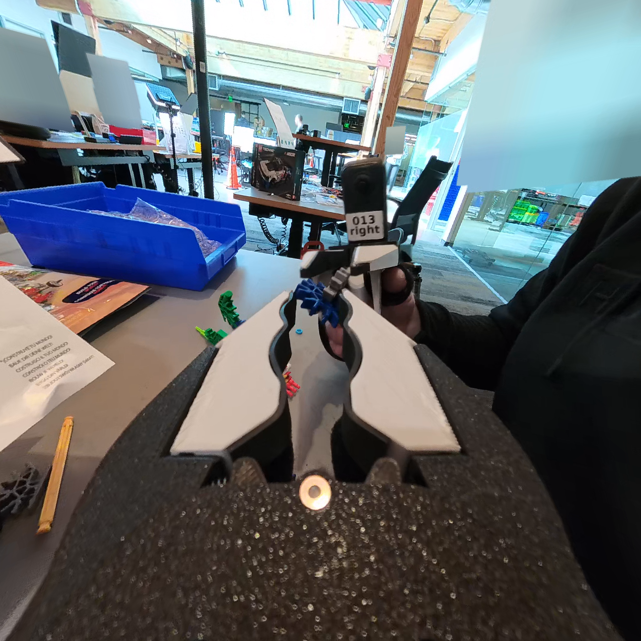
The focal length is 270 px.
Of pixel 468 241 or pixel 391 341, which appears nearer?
pixel 391 341

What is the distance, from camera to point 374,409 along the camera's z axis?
0.072 metres

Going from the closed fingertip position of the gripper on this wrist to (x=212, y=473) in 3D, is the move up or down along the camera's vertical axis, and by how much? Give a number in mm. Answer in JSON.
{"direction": "down", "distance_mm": 49}

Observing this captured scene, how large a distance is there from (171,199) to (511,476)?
2.153 feet

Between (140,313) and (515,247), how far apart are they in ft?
16.361

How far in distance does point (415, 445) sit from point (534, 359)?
28.8 centimetres

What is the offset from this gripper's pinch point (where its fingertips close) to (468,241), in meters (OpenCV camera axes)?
(2.319, -1.229, 4.070)

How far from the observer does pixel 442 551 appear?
0.044m

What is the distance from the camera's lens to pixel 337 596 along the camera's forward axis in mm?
40

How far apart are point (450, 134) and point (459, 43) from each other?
47.63 inches

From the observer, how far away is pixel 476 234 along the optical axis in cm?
424.7

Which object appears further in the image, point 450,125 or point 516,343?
point 450,125

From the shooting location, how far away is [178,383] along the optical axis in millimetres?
80

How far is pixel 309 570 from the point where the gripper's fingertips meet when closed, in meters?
0.123

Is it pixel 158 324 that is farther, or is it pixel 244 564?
pixel 158 324

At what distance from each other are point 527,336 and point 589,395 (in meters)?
0.094

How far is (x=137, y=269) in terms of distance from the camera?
415 mm

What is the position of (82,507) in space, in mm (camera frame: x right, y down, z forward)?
(-47, 37, 53)

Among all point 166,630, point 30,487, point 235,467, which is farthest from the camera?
point 30,487

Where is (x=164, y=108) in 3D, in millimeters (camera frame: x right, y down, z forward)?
(-1423, -1934, 2447)

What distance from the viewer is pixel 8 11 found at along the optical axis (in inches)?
164.63

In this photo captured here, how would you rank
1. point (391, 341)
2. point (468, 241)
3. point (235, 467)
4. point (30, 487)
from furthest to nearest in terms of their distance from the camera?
1. point (468, 241)
2. point (30, 487)
3. point (391, 341)
4. point (235, 467)

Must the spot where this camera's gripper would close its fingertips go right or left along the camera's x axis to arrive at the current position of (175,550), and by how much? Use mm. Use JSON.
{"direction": "left", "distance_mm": 24}

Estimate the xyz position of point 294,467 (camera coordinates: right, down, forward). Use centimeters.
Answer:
(-2.1, 12.0, 21.9)

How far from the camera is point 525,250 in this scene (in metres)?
3.934

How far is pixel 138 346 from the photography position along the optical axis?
0.309 meters

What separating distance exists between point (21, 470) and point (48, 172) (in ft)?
8.077
